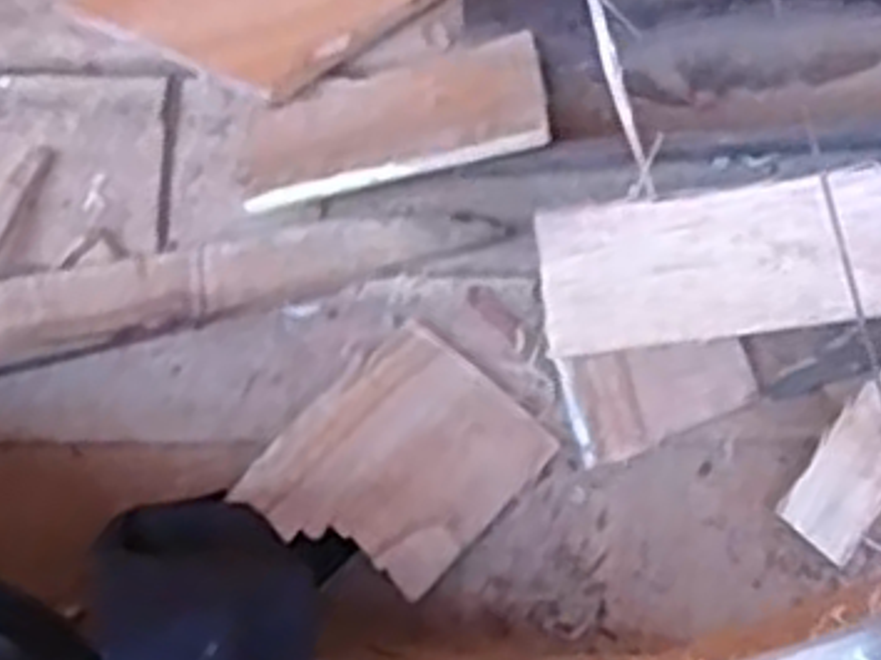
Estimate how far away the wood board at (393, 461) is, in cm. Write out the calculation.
Edge pixels: (467, 357), (289, 539)
True size ≈ 10.0 cm
Size in pixels = √((467 − 289)² + (539 − 357)²) = 255 px
Focal length ≈ 1450 px
Distance from the camera = focal length × true size / size in pixels = 1450 × 10.0 / 255 = 56.9 cm
